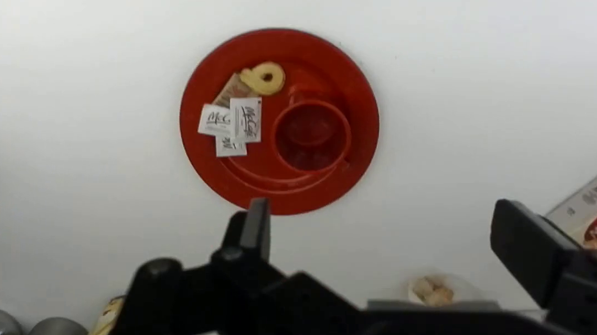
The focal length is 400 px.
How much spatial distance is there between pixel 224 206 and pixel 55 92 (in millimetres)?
273

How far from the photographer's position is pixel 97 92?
1.781ft

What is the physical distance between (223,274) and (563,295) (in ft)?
0.273

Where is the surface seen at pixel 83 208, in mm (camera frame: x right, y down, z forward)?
(-328, 63, 621)

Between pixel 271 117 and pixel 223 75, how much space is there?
0.264 feet

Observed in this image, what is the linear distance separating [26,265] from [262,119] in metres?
0.480

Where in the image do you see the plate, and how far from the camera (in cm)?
(354, 181), 54.1 cm

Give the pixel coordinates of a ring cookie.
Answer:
(267, 79)

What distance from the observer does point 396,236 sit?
23.74 inches

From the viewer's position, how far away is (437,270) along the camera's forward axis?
0.624 meters

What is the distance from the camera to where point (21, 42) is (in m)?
0.520

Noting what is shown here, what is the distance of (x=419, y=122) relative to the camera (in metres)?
0.534

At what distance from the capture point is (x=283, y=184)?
0.563 meters

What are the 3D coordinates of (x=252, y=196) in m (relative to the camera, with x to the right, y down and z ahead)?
(-0.064, 0.041, 0.571)

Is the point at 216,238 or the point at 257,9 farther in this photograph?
the point at 216,238

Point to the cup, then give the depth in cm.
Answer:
[312, 136], 52.9 cm

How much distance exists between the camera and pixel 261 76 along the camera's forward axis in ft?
1.660

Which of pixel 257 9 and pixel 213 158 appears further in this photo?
pixel 213 158

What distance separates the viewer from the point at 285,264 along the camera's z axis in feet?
2.093
